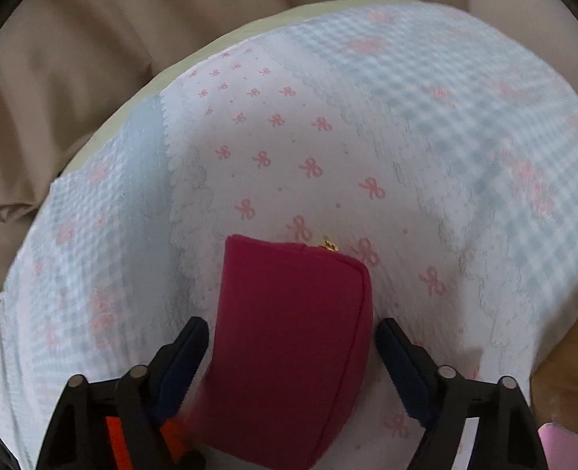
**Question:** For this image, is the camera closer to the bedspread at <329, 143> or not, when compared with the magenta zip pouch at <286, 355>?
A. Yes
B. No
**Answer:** B.

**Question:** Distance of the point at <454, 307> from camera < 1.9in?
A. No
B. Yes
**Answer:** A.

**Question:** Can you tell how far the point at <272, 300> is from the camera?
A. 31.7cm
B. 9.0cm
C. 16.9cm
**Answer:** B.

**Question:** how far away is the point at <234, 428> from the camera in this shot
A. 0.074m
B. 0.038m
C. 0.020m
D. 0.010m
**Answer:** A.

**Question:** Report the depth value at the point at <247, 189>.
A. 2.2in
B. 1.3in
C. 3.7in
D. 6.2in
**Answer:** D.

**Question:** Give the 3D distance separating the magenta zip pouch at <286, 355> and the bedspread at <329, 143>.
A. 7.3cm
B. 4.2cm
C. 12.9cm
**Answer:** C.

